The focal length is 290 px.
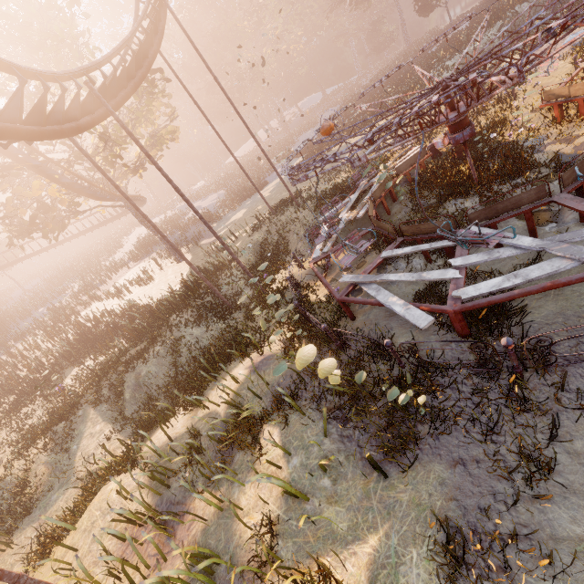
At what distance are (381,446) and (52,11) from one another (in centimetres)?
3153

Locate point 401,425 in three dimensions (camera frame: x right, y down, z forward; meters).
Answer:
(2.07, 2.52, 5.50)

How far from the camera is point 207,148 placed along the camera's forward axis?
2586 inches

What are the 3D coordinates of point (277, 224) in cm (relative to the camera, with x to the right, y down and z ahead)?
(-89, -426, 1828)

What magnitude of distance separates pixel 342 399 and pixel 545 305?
4569mm

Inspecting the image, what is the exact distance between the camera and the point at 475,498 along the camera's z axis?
4.12 m

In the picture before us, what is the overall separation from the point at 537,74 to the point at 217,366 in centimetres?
1417

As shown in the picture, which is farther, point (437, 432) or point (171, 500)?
point (171, 500)

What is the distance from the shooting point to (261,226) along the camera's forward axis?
19.1 meters

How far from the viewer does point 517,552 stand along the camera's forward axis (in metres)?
3.53

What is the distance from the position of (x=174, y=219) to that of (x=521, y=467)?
39.2 metres

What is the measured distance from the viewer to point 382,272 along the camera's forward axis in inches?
367

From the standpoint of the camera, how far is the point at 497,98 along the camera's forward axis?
1335 cm

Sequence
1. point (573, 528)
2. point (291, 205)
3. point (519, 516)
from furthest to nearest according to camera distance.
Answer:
point (291, 205), point (519, 516), point (573, 528)

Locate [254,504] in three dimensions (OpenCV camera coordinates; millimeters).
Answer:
(-798, 4473, 6156)

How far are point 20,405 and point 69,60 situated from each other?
2161cm

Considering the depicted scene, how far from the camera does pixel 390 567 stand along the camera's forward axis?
410 cm

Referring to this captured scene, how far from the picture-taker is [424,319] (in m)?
5.77

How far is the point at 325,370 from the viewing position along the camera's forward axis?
17.6 ft

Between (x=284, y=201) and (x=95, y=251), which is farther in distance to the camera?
(x=95, y=251)

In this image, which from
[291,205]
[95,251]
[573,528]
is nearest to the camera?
[573,528]

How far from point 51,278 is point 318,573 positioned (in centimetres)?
5197

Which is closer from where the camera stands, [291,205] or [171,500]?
[171,500]
